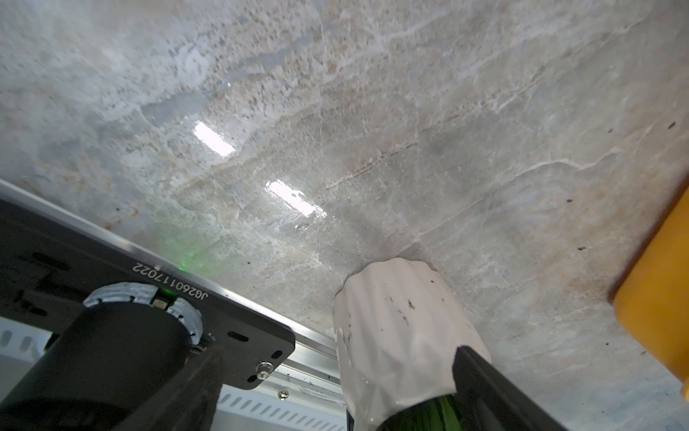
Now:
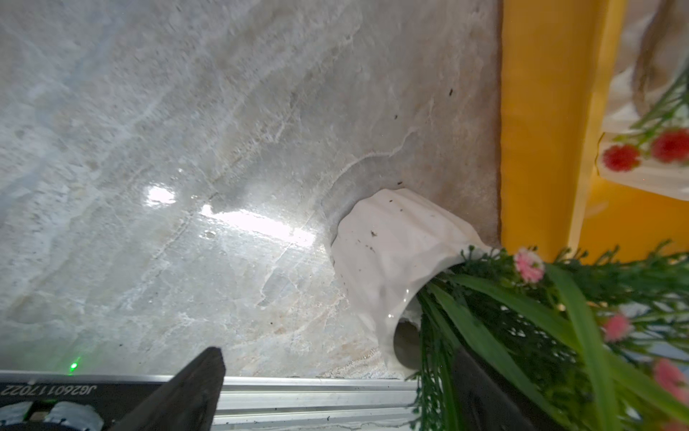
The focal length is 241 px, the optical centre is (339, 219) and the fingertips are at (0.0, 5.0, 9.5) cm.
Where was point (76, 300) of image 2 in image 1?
[239, 202]
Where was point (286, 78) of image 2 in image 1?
[546, 48]
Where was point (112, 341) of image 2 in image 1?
[244, 256]
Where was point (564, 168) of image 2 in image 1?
out of view
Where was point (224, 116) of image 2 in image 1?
[470, 65]
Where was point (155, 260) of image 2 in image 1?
[326, 190]
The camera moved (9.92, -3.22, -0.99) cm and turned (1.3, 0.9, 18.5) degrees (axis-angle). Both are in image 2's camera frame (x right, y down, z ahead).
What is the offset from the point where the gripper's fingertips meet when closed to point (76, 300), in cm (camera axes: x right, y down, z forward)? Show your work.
Same point in image 1: (239, 202)
Lens distortion: small
Without the rotation = (239, 202) rotated by (-1.3, -0.9, -18.5) degrees = (235, 241)
Parallax in x = 235 - 76 = 159 px
Pixels from centre = 235 - 339 = -104 px
Depth = (focal length · move right - pixels from centre · move ahead) / parallax = (241 · 9.92 - (-104) · (-0.99)) / 159 = (2390.72 - 102.96) / 159 = 2287.76 / 159 = 14.4 cm
Right of the camera ≈ -15.8 cm
Down from the camera ≈ 4.5 cm
Offset = (right, down, depth) - fingertips = (-15.8, 4.5, 14.4) - (0.0, 5.0, 9.5) = (-15.8, -0.5, 4.9) cm
Between the fingers? no
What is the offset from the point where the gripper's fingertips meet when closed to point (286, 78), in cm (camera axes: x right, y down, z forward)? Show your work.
Same point in image 1: (546, 48)
Lens distortion: small
Without the rotation = (546, 48) rotated by (-1.3, -0.9, -18.5) degrees = (474, 4)
Parallax in x = 474 - 286 = 188 px
Pixels from centre = 474 - 339 = 135 px
Depth = (focal length · move right - pixels from centre · move ahead) / parallax = (241 · 9.92 - 135 · (-0.99)) / 188 = (2390.72 - (-133.65)) / 188 = 2524.37 / 188 = 13.4 cm
Right of the camera ≈ -3.0 cm
Down from the camera ≈ -7.3 cm
Offset = (right, down, depth) - fingertips = (-3.0, -7.3, 13.4) - (0.0, 5.0, 9.5) = (-3.0, -12.3, 3.9) cm
Between the fingers? no
